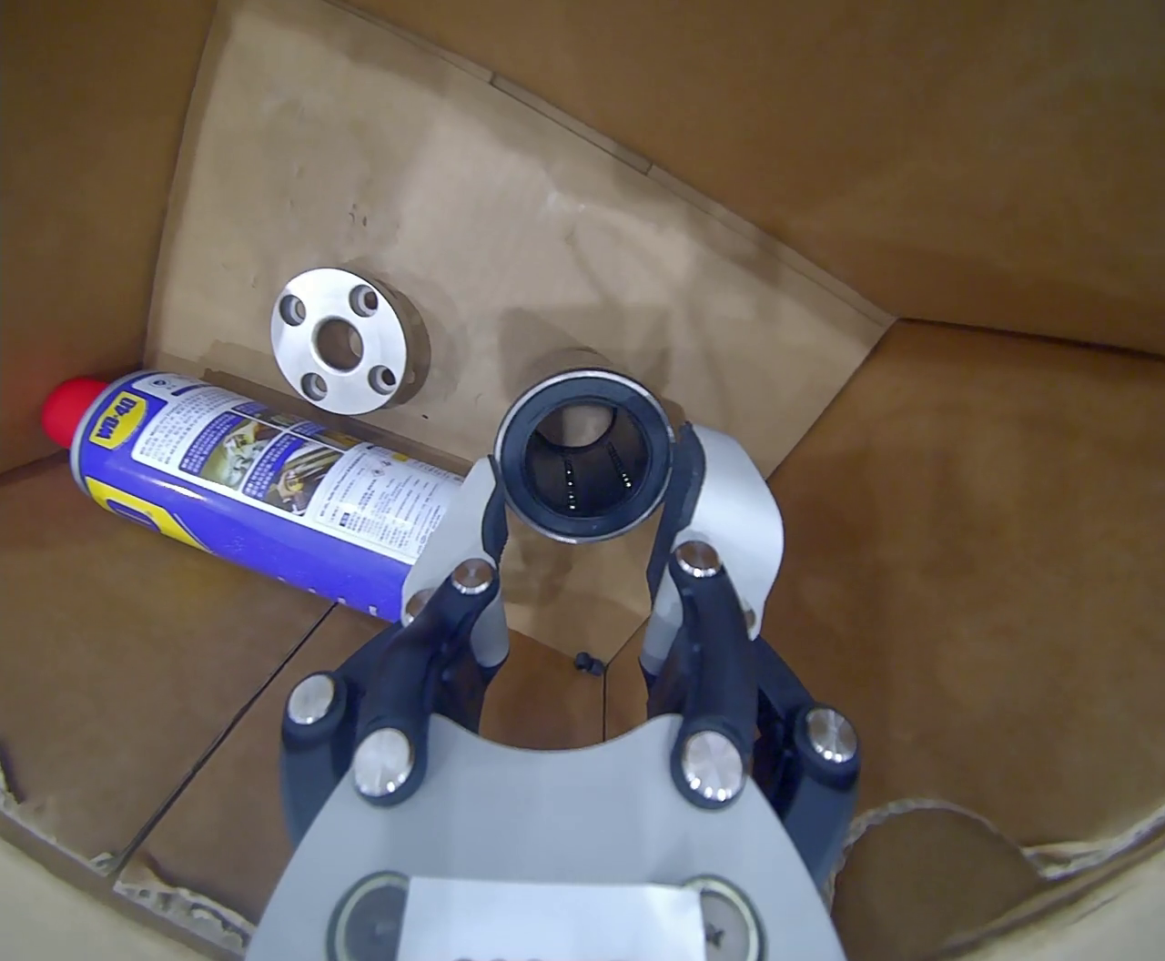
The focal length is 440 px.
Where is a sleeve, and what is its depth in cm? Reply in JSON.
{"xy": [584, 453], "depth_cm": 17.0}
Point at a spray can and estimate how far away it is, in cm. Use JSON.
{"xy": [257, 473], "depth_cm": 15.1}
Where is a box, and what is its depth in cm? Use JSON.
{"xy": [912, 227], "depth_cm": 9.6}
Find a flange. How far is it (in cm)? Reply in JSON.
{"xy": [339, 343], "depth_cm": 17.2}
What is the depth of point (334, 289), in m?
0.158
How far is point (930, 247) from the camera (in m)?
0.099
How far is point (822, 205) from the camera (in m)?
0.111
